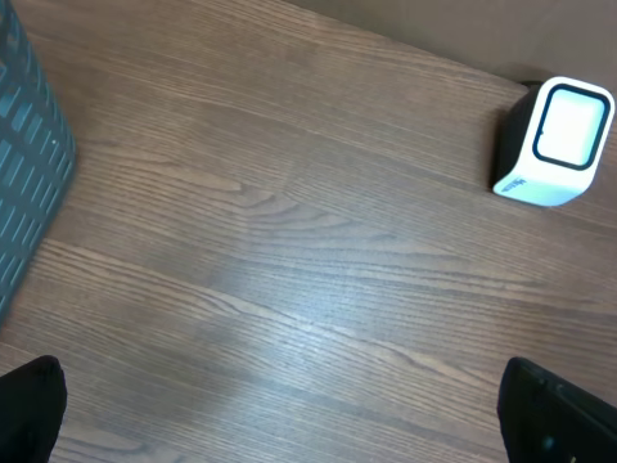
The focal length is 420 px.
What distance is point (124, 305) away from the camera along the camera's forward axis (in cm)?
41.6

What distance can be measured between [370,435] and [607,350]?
302 millimetres

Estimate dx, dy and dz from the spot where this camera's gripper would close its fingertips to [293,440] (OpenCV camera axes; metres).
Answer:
(-0.007, 0.178, 0.326)

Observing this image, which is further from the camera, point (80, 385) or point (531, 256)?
point (531, 256)

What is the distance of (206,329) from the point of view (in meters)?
0.43

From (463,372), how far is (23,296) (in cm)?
47.2

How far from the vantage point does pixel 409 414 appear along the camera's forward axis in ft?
1.48

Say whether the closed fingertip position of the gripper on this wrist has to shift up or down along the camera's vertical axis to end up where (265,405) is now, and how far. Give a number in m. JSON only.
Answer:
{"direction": "down", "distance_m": 0.144}

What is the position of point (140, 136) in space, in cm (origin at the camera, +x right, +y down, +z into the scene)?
(-19.0, -10.7, 45.8)

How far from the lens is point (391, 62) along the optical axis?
1.778ft

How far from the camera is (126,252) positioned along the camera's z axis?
428 mm

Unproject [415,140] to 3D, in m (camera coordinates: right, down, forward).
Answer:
(0.130, -0.111, 0.524)

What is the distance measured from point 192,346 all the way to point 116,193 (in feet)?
0.60

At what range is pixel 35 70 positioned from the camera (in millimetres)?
285

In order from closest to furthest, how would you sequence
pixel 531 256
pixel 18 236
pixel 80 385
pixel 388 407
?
pixel 18 236
pixel 80 385
pixel 388 407
pixel 531 256

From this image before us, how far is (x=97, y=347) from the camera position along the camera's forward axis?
402mm

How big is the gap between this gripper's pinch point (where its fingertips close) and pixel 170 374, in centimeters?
36.0

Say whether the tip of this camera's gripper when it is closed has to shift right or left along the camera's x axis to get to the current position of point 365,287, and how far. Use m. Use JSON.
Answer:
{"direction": "right", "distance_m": 0.071}

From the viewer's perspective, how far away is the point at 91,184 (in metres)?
0.44

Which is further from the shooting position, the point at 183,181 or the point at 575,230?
the point at 575,230

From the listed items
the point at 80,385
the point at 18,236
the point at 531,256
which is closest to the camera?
the point at 18,236

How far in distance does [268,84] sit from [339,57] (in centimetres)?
10.1

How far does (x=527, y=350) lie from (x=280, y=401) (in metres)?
0.29

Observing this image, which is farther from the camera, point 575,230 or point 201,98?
point 575,230

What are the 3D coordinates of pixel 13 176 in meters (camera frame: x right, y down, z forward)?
(-0.221, -0.041, 0.295)

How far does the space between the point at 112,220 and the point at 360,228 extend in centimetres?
27.4

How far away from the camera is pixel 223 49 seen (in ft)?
1.64
